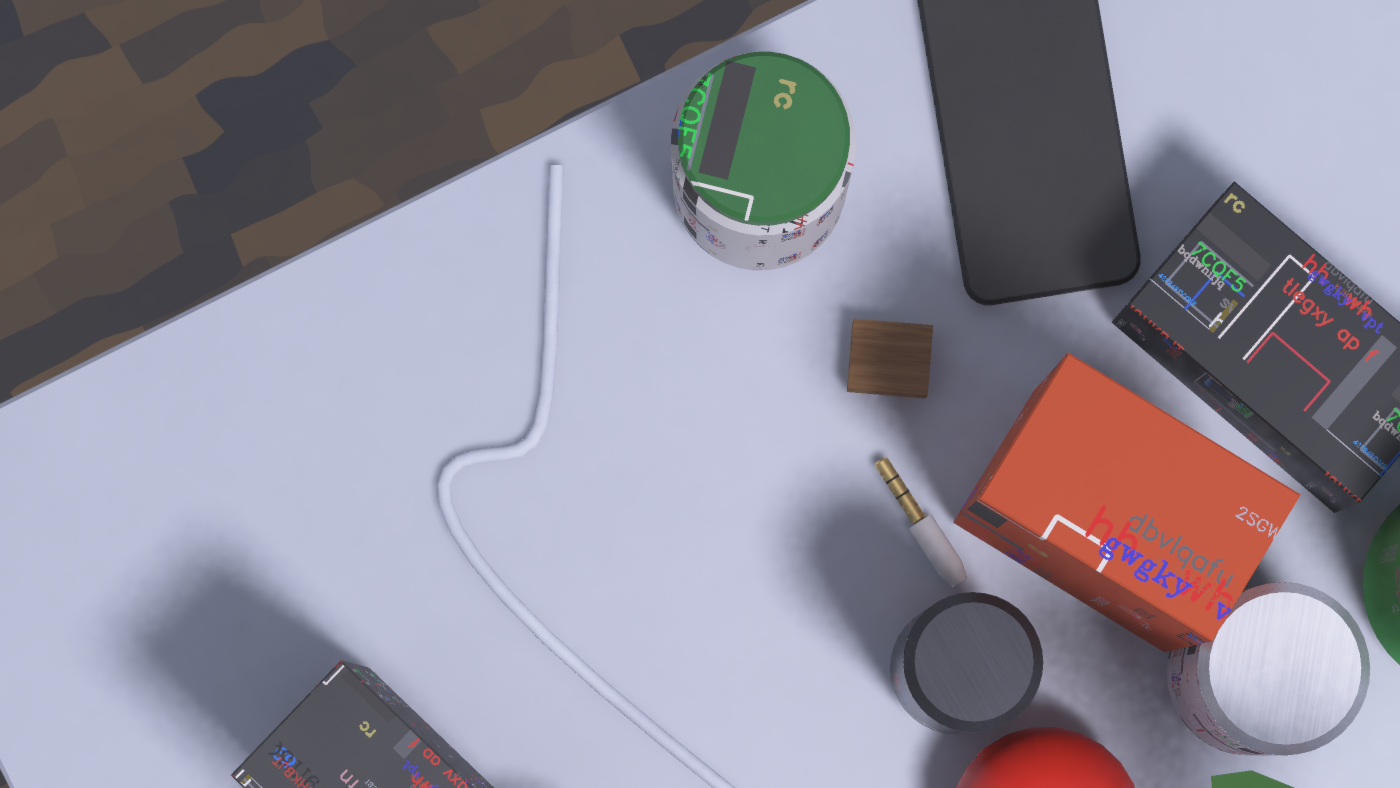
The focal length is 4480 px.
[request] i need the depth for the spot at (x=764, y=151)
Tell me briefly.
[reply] Approximately 1.69 m.
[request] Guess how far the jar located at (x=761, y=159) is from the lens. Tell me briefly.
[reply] Roughly 1.69 m.
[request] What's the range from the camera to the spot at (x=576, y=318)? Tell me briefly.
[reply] The spot at (x=576, y=318) sits about 1.84 m away.
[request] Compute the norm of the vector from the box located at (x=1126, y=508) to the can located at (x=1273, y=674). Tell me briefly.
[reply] Approximately 0.10 m.
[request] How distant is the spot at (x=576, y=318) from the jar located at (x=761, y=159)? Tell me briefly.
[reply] My estimate is 0.17 m.
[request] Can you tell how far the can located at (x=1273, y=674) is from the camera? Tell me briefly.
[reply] Roughly 1.71 m from the viewpoint.
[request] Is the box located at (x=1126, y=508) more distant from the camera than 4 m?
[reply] Nope.
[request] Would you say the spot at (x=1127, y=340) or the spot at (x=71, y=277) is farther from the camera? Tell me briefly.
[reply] The spot at (x=71, y=277) is the more distant one.
